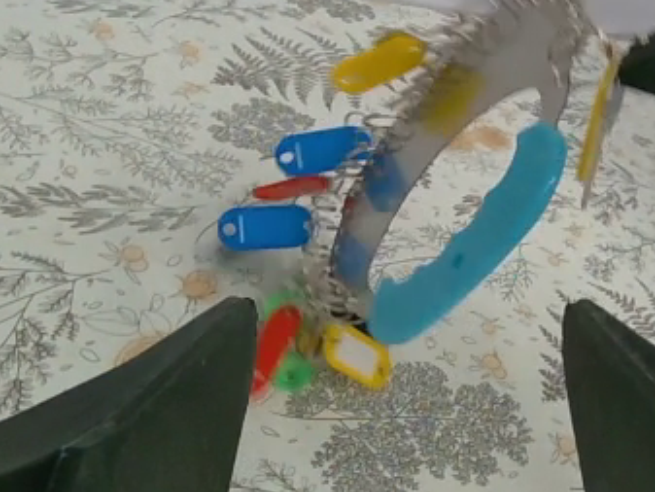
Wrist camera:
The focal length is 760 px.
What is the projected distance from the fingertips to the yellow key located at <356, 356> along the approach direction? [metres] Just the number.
0.102
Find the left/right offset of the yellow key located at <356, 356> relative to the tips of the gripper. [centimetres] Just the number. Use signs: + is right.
-2.9
